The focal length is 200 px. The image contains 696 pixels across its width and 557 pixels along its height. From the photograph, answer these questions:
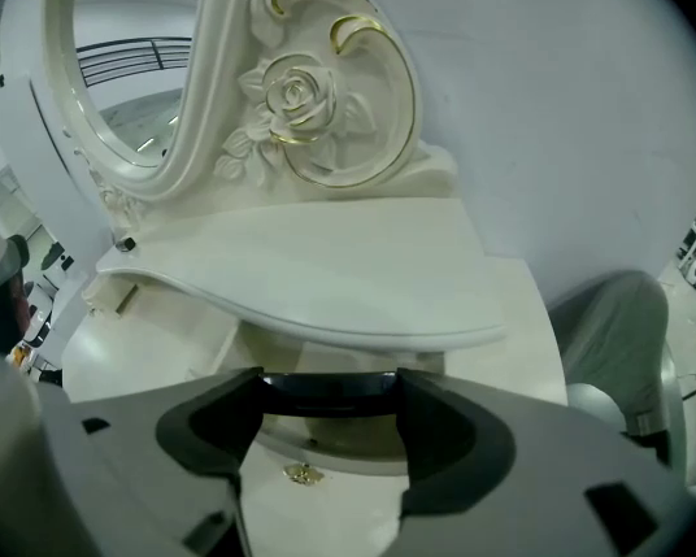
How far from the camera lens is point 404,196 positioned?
0.544 ft

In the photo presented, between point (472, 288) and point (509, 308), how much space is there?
5.33 inches

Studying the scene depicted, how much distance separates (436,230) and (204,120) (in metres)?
0.229

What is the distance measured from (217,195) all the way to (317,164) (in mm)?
152

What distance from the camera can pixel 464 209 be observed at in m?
0.146

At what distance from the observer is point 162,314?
22.5 cm

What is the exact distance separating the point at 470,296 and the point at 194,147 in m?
0.276

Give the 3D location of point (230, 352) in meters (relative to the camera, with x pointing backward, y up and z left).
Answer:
(-0.118, -0.053, 0.081)

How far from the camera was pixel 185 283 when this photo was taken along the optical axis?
0.467 ft

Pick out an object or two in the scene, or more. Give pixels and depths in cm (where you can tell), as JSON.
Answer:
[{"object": "dark flat makeup case", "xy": [327, 387], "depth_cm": 7.5}, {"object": "vanity shelf", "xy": [344, 284], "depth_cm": 11.5}, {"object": "small drawer", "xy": [349, 447]}]

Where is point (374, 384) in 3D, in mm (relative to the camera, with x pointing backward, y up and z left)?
(-78, -45, -12)

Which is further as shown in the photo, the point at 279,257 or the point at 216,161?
the point at 216,161

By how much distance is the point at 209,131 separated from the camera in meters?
0.137

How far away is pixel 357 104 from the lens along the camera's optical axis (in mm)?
114

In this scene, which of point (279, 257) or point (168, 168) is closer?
point (279, 257)

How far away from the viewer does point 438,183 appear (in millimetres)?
149

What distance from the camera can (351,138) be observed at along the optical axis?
13.3 cm
